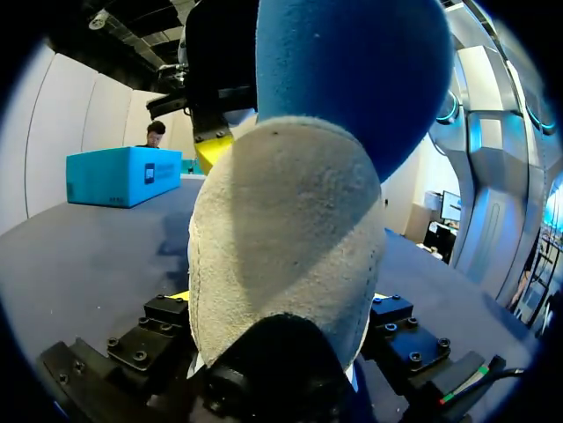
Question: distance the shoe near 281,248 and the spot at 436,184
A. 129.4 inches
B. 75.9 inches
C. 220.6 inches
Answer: A

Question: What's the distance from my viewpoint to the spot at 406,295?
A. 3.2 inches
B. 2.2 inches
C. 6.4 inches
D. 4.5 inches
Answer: C

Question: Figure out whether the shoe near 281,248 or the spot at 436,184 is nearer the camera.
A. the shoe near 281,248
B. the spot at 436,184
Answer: A

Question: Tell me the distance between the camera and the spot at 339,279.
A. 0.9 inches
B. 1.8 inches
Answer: B

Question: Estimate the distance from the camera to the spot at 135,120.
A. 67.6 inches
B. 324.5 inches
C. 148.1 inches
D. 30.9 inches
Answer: A

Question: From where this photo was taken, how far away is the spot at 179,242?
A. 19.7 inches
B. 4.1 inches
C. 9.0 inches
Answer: C

